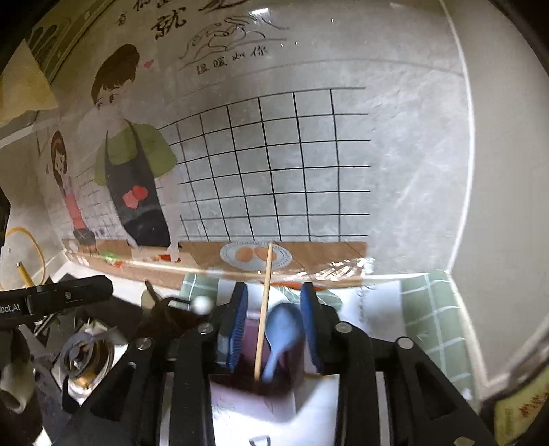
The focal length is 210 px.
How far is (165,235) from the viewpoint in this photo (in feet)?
1.16

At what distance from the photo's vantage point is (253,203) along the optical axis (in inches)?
10.95

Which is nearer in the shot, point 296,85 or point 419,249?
point 296,85

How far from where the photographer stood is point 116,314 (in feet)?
1.13

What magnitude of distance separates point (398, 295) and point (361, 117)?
9.40 inches

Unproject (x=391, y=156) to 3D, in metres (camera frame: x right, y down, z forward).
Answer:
(0.134, -0.087, 0.201)

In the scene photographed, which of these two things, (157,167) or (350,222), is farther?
(157,167)

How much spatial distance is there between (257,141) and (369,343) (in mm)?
232

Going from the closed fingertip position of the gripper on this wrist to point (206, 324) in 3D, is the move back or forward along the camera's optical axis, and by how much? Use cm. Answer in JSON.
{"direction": "back", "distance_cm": 4.9}

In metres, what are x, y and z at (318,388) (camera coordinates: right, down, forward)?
(0.055, 0.191, 0.202)

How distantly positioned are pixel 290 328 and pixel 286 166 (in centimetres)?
17.8

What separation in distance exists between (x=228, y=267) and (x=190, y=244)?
0.253 ft

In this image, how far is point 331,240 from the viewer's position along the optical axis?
275 millimetres

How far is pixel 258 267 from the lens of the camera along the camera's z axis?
13.00 inches

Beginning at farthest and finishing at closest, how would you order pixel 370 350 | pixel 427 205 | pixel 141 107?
pixel 141 107, pixel 427 205, pixel 370 350

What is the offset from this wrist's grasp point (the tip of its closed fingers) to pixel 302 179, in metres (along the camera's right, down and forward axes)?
(0.033, -0.100, 0.116)

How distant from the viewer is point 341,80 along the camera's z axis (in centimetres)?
17.4

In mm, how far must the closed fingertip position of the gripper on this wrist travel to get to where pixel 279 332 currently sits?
75

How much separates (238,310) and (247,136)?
0.21m

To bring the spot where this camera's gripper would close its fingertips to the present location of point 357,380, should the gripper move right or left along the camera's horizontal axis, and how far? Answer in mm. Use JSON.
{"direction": "right", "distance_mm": 26}

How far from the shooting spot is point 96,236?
0.45 m

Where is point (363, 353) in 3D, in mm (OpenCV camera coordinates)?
(32, 44, 63)

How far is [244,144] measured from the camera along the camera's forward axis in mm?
239

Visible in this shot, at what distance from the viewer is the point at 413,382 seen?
4.5 centimetres

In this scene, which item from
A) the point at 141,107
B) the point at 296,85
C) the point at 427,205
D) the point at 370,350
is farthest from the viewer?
the point at 141,107

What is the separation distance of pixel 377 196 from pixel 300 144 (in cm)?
11.0
